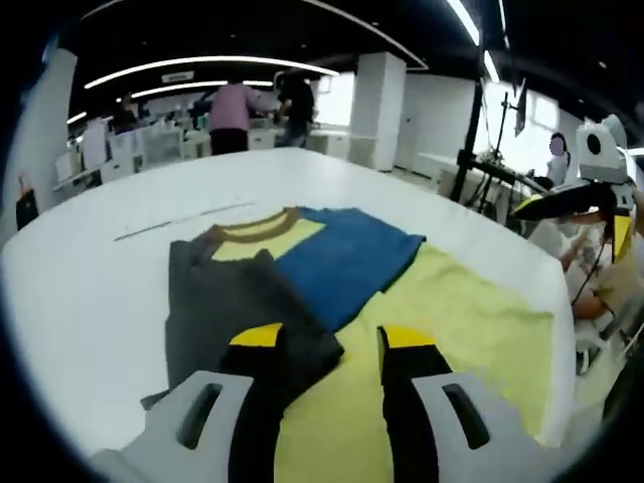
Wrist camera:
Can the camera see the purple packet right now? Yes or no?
No
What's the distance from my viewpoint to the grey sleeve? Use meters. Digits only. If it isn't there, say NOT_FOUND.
0.165
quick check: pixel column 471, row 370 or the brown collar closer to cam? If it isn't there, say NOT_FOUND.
pixel column 471, row 370
